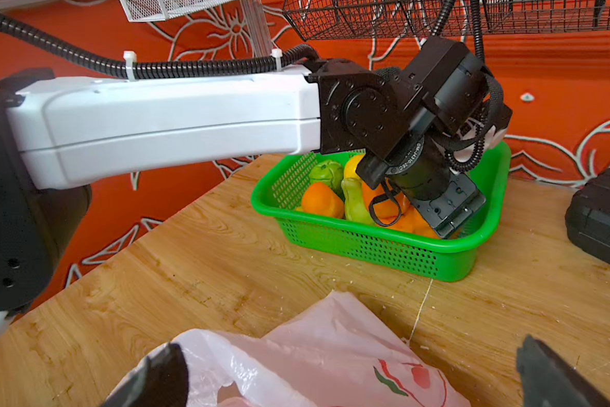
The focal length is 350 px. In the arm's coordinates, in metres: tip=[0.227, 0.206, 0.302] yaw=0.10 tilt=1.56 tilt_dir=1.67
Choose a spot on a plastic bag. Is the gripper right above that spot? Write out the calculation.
Plastic bag: at (319, 401)
Spot straight below the gripper: below the image
Error right in the image ≈ -0.041 m
Error up in the image ≈ 0.055 m
Image right, in the arm's axes = (cos(yaw), sin(yaw)) = (cos(0.10), sin(0.10)) = (0.995, 0.100)
Image up, in the arm's axes = (-sin(yaw), cos(yaw)) = (-0.100, 0.995)
Move = error right × image right + error up × image up = -0.041 × (0.995, 0.100) + 0.055 × (-0.100, 0.995) = (-0.046, 0.051) m
Goal = tip + move = (0.227, 0.206) + (-0.046, 0.051) = (0.181, 0.257) m
Length of the move = √((-0.046)² + 0.051²) = 0.069 m
Lined up (within 0.02 m)? 0.069 ≥ 0.02, so no
